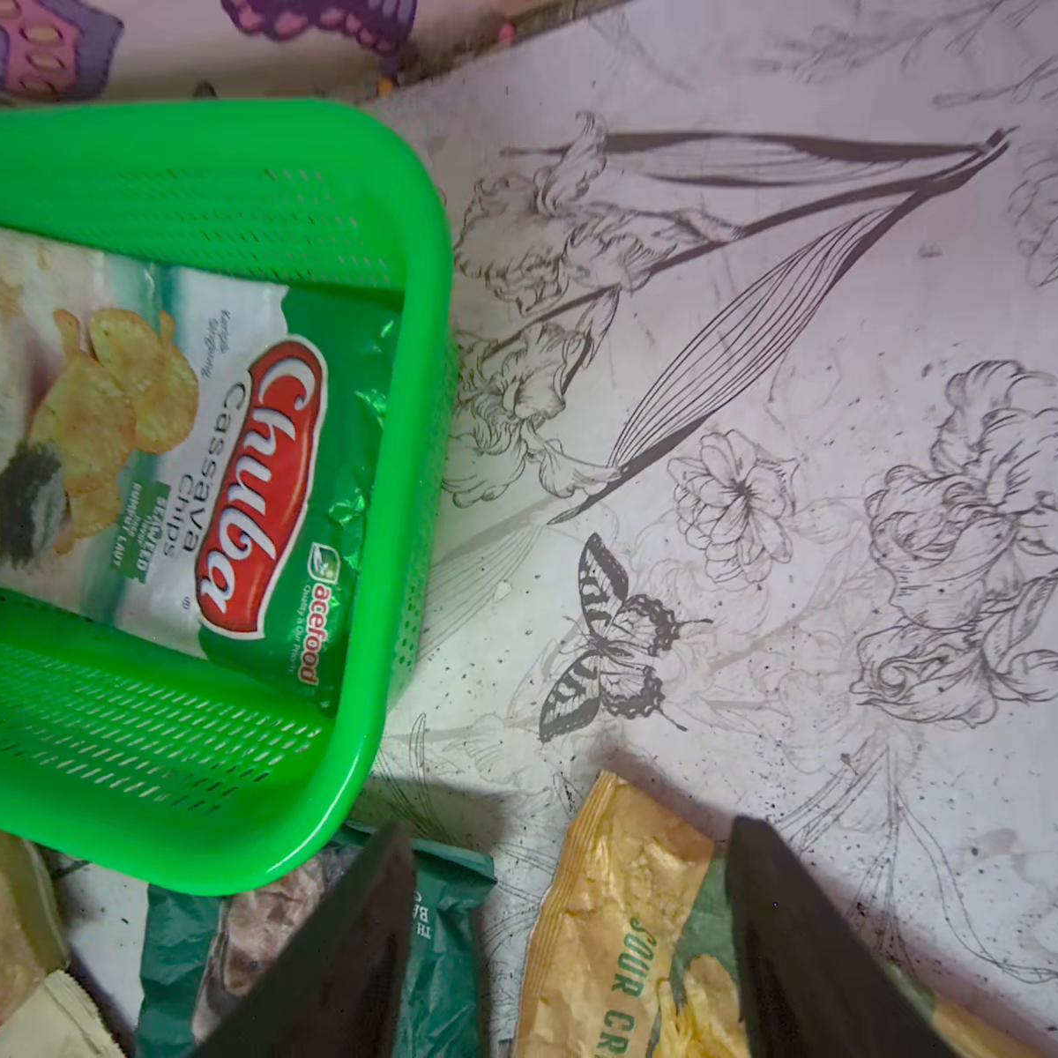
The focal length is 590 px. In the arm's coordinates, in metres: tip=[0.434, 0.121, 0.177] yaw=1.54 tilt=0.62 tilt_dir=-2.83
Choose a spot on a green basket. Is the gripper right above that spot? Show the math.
Green basket: pixel (69, 733)
Where the gripper would land: (671, 691)
Error right in the image ≈ -0.240 m
Error up in the image ≈ -0.015 m
Image right, in the arm's axes = (cos(yaw), sin(yaw)) = (cos(1.54), sin(1.54)) = (0.031, 1.000)
Image up, in the arm's axes = (-sin(yaw), cos(yaw)) = (-1.000, 0.031)
Move = error right × image right + error up × image up = -0.240 × (0.031, 1.000) + (-0.015) × (-1.000, 0.031) = (0.008, -0.240) m
New position = tip + move = (0.434, 0.121) + (0.008, -0.240) = (0.442, -0.119) m
Length of the move = √(0.008² + (-0.240)²) = 0.240 m
Lined up (within 0.02 m)? 0.240 ≥ 0.02, so no
